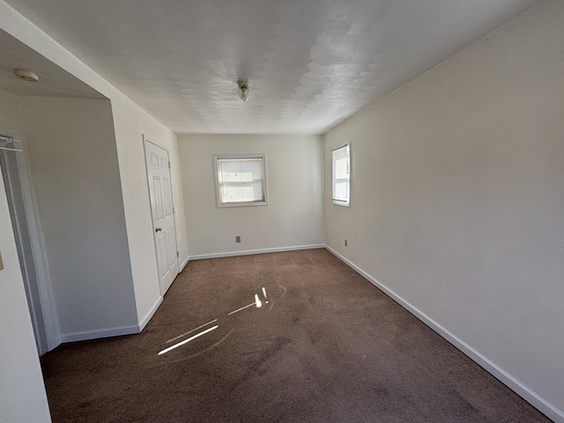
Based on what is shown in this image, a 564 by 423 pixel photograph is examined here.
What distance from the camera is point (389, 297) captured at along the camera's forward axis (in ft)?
8.93

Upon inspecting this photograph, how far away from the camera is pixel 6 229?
101 centimetres

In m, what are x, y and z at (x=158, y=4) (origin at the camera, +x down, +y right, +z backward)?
(-1.04, -0.62, -1.14)

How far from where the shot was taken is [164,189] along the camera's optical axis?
3.18 m

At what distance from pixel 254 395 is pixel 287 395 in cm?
23

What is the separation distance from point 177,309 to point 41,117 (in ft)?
7.28

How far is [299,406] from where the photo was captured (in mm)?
1444

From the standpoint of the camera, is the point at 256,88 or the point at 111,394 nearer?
the point at 111,394

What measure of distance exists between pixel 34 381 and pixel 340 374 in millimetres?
1770

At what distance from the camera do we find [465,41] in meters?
1.56

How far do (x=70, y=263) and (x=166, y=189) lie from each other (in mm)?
1467

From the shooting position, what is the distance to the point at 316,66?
1807 mm

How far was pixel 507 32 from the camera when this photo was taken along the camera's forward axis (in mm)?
1383

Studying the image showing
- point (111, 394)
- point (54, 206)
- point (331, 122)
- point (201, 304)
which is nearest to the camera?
point (111, 394)

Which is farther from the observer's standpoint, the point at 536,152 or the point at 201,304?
the point at 201,304

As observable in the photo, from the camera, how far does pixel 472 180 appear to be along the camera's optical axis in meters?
1.66

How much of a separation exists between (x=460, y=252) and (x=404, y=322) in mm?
923

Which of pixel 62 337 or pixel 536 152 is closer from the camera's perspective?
pixel 536 152

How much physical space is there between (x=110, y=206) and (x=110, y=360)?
1312 millimetres

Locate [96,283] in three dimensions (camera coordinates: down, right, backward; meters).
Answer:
(0.67, -1.73, -2.11)

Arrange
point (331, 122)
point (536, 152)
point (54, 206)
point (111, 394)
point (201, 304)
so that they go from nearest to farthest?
point (536, 152)
point (111, 394)
point (54, 206)
point (201, 304)
point (331, 122)

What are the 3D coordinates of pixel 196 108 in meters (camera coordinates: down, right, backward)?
(-1.22, -1.02, -2.68)

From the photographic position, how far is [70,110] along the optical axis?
6.25ft
